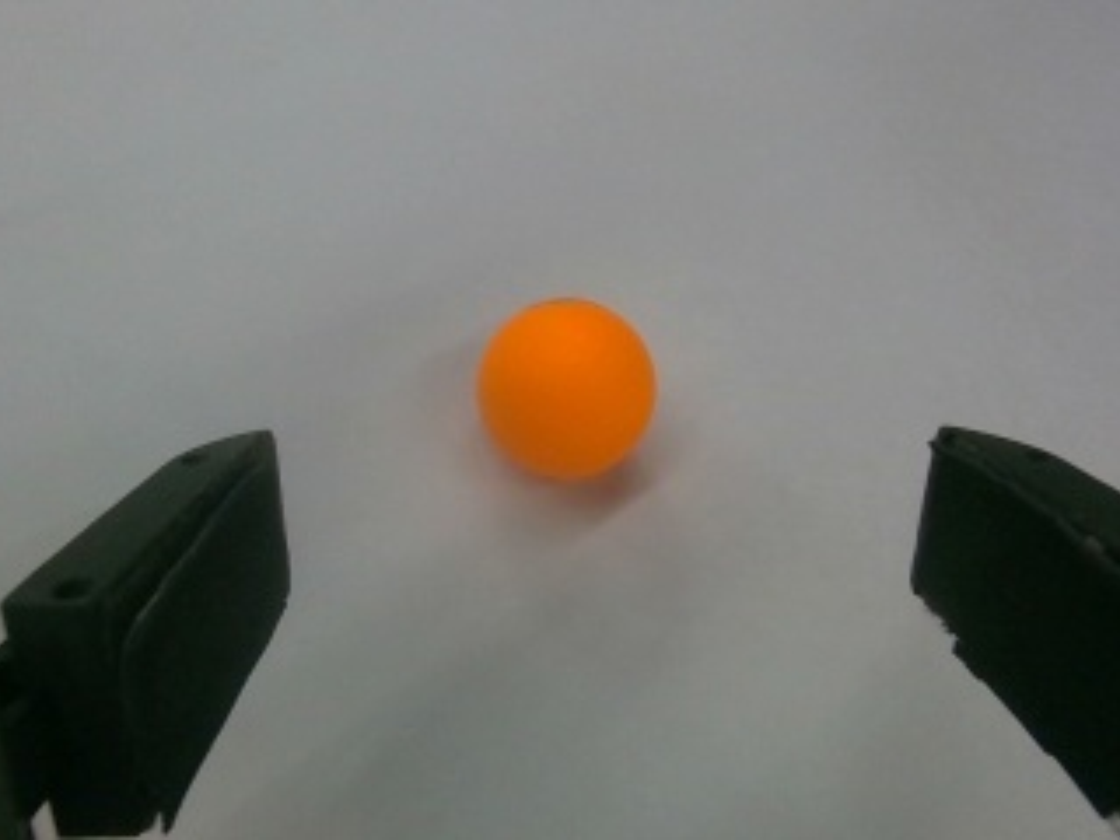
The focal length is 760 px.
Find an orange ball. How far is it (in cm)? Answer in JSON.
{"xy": [568, 365], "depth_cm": 15.5}
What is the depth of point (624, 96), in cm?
27.2
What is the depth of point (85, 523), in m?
0.164
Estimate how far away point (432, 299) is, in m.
0.209
